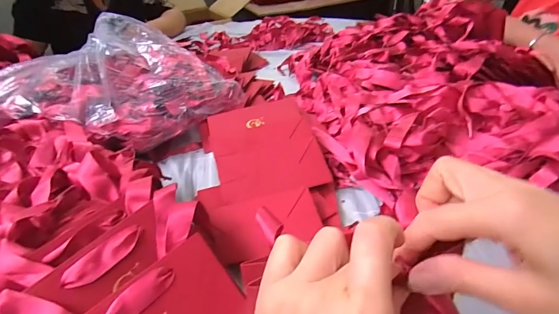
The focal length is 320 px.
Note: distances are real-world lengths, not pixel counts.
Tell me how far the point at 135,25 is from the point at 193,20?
1404mm

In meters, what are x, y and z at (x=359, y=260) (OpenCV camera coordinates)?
(0.036, 0.046, 0.148)

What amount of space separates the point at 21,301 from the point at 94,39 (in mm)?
465

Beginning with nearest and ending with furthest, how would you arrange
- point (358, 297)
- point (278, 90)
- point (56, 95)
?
1. point (358, 297)
2. point (56, 95)
3. point (278, 90)

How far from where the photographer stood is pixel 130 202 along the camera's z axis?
0.917 ft

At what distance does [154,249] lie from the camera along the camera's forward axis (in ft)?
0.89

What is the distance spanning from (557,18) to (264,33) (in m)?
0.72

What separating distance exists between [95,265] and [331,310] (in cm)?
19.9

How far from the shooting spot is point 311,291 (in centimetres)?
15.5

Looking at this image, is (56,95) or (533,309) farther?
(56,95)

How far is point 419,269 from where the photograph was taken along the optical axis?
0.596 ft

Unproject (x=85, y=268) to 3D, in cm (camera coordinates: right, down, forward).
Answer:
(-14.9, 8.6, 24.5)

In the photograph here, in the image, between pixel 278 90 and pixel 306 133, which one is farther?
pixel 278 90

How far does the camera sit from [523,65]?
0.53 m

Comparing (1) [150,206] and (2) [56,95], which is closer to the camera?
(1) [150,206]

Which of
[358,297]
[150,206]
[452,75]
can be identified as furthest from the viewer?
[452,75]

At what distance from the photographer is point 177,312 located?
254mm

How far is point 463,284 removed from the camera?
0.548 feet

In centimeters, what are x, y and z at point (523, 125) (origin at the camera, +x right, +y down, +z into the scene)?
(30.0, -4.0, 41.2)

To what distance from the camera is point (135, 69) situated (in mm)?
559

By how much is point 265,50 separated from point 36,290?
2.655 feet

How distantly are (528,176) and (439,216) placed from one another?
11.82 inches

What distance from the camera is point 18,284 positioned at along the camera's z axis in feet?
0.76
